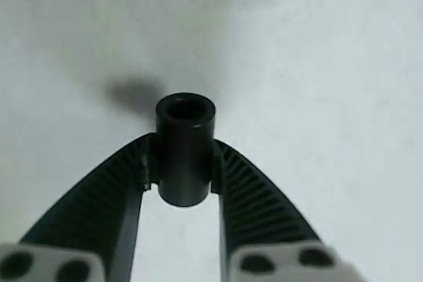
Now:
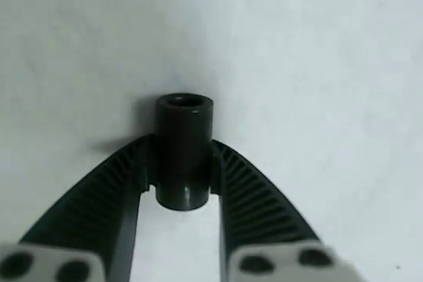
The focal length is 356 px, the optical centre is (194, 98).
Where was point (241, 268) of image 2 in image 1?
on the gripper
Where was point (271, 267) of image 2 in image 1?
on the gripper
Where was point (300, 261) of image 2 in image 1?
on the gripper
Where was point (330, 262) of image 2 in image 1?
on the gripper
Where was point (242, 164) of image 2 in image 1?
on the gripper
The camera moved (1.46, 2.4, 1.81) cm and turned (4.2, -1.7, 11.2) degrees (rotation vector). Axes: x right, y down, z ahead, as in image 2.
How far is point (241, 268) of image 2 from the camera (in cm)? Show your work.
In image 1: it moves with the camera, so can't triangulate
Depth ≈ 7.5 cm
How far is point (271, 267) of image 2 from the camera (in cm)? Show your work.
In image 1: it moves with the camera, so can't triangulate
Depth ≈ 7.5 cm
